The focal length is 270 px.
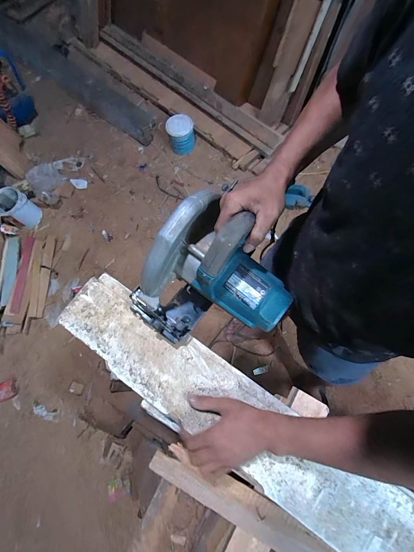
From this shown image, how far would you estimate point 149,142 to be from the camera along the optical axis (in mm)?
1976

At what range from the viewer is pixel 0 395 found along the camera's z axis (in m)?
1.367

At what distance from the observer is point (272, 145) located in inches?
75.66

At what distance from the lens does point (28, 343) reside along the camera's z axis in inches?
55.93

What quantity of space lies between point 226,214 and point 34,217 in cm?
169.4

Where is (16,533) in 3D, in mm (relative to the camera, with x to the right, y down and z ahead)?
(-882, 1192, 1212)

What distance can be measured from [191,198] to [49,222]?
1.659m

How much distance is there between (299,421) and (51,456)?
1452mm

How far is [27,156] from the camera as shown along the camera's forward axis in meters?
1.849

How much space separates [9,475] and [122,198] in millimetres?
1667

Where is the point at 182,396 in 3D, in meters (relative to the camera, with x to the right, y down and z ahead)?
(-0.044, 0.210, 0.462)

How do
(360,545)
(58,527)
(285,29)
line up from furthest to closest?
(285,29), (58,527), (360,545)

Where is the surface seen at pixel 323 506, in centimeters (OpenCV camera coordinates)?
(18.6, 37.1, 42.7)

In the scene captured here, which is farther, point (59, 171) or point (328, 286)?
point (59, 171)

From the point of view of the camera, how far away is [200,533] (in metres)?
0.582

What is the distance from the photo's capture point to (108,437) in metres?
1.299

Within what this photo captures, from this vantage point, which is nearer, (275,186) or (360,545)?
(275,186)

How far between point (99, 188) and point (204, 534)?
184.8cm

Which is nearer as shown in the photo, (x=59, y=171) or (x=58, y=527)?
(x=58, y=527)

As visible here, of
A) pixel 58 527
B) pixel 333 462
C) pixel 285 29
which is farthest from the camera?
pixel 285 29

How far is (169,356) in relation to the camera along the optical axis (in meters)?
0.476

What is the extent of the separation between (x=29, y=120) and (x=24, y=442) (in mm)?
2142

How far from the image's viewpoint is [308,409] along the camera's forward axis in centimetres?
56.5
